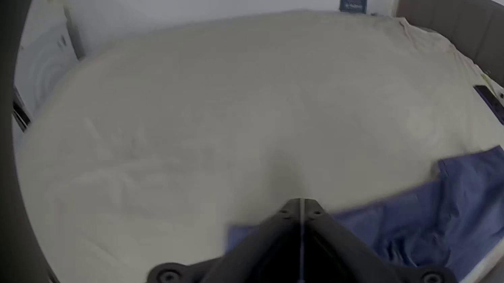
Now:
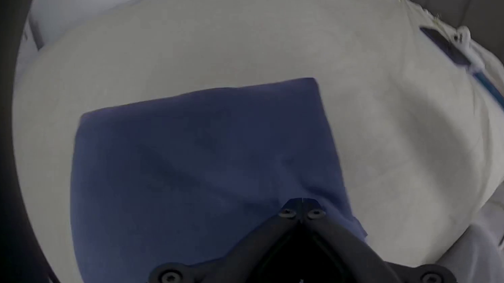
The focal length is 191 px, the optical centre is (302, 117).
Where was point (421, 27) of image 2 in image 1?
[474, 85]
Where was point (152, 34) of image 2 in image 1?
[263, 93]
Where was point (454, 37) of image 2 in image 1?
[500, 95]
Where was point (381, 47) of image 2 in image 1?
[457, 120]
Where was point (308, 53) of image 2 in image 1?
[417, 133]
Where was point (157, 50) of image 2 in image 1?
[284, 119]
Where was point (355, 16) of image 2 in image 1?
[432, 85]
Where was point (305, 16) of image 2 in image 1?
[399, 87]
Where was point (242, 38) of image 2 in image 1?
[364, 115]
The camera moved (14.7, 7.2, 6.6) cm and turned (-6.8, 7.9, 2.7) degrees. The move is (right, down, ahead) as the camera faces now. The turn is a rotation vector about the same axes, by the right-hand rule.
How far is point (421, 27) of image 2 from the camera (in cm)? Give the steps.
In image 1: (474, 85)
Lens distortion: too large to triangulate
Depth by eye ≈ 40.3 cm
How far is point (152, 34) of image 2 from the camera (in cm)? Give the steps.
In image 1: (263, 93)
Lens distortion: too large to triangulate
Depth by eye ≈ 24.9 cm
